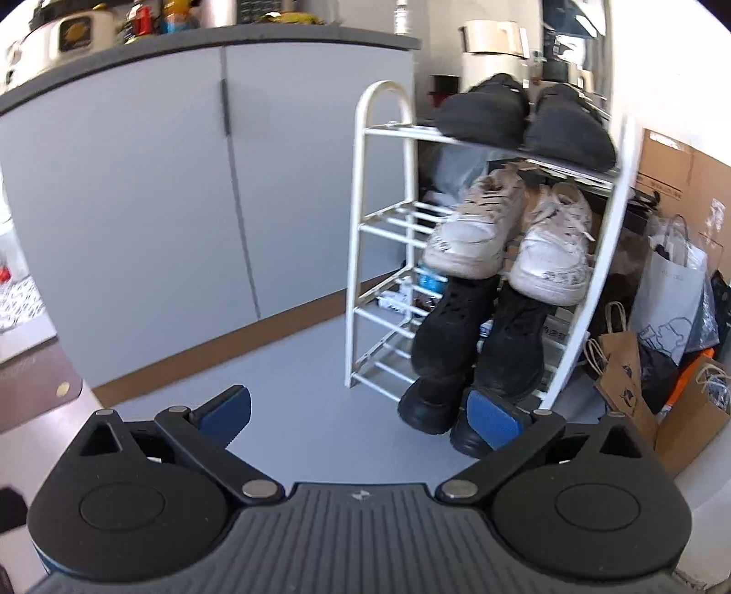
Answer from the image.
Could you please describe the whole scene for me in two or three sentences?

A white metal rack holding several pairs of dark shoes and one pair of white sneakers stands on a grey floor. Behind it is a pale grey cabinet with a dark countertop that has various items on it. Paper bags, other bags and cardboard boxes are gathered on the right side.

Need depth of the surface at [224, 45] from the camera. Use mm. Format: JSON

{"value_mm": 473}

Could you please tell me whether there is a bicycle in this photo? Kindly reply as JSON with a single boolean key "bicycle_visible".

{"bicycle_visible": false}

From the camera's point of view, how much farther is the grey floor near [311, 389] than the grey cabinet near [160, 205]? Use mm. Format: JSON

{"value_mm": 221}

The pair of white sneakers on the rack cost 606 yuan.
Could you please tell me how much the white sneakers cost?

The white sneakers cost 606 yuan.

Which is further into the scene, the surface at [278, 172] or the surface at [238, 95]? Format: JSON

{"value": "surface at [278, 172]"}

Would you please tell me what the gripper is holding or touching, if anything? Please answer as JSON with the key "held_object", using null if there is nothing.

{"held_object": null}

